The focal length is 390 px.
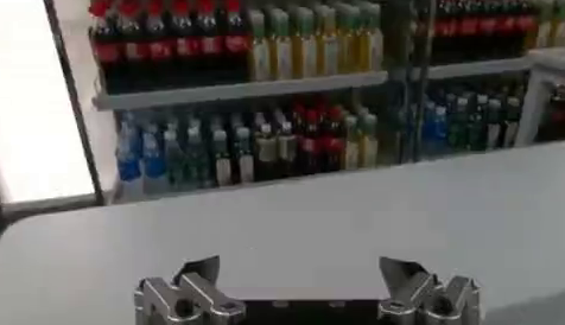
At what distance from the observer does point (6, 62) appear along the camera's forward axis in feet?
5.137

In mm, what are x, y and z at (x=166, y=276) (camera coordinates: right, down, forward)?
(-98, 97, 329)

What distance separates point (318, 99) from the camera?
4.637ft

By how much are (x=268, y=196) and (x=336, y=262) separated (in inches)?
5.14

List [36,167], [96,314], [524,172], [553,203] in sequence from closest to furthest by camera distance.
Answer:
[96,314] → [553,203] → [524,172] → [36,167]

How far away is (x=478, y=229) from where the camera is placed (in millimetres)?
378

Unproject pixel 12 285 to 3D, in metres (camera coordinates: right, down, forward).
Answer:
(-0.229, 0.104, 0.324)

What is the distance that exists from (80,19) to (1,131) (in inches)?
27.28

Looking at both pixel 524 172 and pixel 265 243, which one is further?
pixel 524 172

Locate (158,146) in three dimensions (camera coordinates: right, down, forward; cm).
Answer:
(-38.2, -4.9, 120.2)

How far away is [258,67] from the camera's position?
1170 mm

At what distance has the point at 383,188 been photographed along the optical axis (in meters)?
0.454

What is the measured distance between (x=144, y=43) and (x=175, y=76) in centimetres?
12.2

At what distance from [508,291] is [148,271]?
294 mm

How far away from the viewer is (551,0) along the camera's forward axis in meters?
1.323

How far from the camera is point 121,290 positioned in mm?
316

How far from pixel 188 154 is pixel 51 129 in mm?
882

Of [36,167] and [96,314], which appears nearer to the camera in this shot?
[96,314]

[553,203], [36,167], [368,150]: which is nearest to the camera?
[553,203]

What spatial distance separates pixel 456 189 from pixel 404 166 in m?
0.075

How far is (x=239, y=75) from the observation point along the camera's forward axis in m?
1.179

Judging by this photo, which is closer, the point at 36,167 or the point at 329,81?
the point at 329,81

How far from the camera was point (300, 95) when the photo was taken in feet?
4.636
